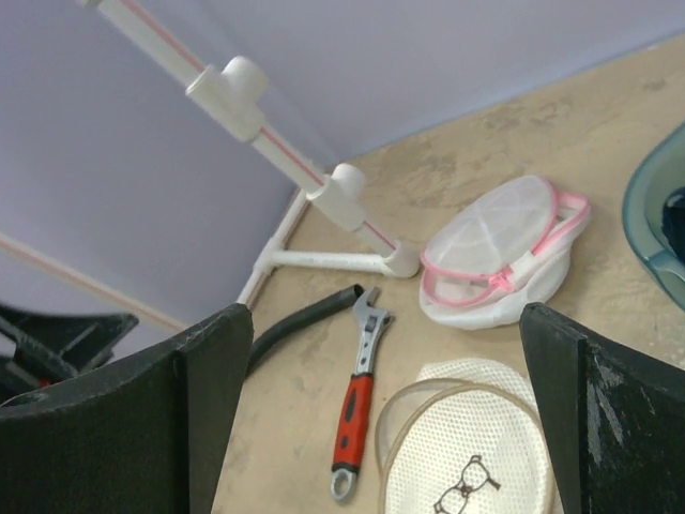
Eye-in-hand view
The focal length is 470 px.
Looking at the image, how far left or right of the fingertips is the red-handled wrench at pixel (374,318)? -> Left by 1.9 centimetres
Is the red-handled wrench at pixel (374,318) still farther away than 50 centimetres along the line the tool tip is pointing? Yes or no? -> No
